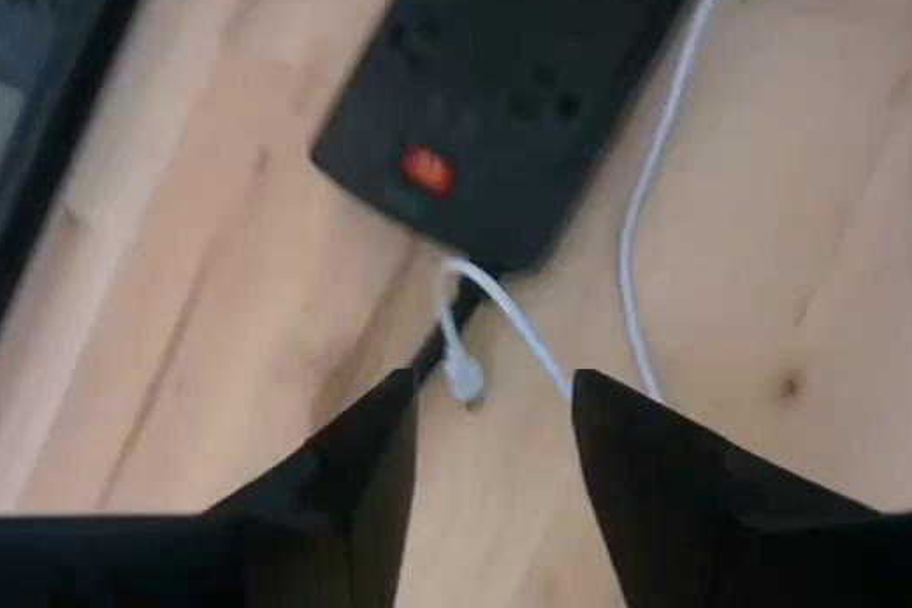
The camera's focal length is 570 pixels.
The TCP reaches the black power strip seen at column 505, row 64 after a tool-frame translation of 0.9 centimetres right, 6.4 centimetres up and 10.7 centimetres forward.
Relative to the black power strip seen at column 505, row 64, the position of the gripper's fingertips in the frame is lower.
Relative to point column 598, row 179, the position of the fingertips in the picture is lower.
